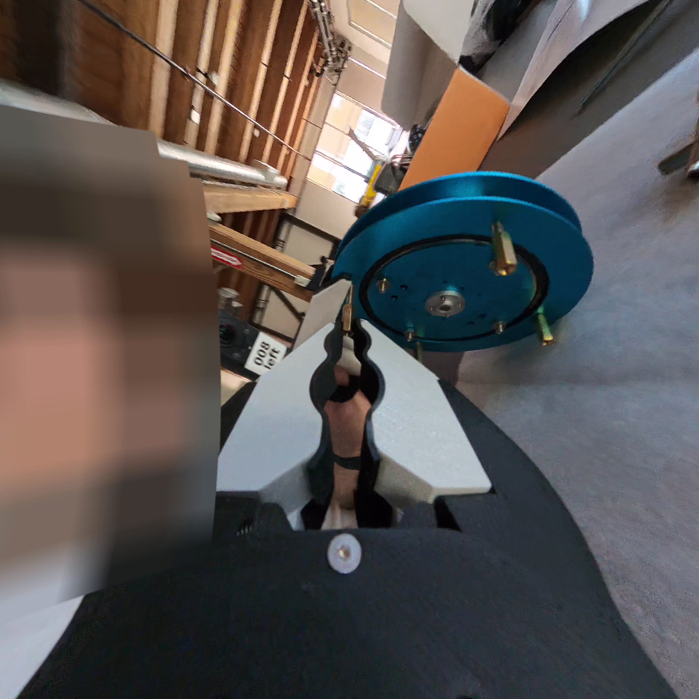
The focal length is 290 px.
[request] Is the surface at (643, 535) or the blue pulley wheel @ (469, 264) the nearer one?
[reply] the surface at (643, 535)
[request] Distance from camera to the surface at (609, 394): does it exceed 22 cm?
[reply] no
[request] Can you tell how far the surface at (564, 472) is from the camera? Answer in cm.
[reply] 11.9 cm
